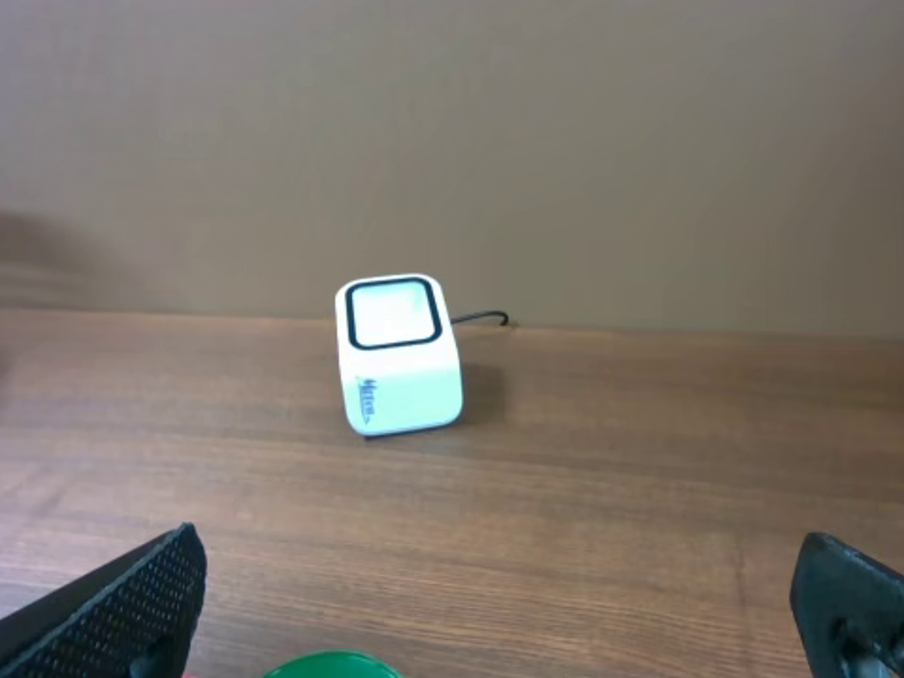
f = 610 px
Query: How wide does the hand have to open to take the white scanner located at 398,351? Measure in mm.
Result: 89 mm
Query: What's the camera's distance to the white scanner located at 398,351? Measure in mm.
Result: 469 mm
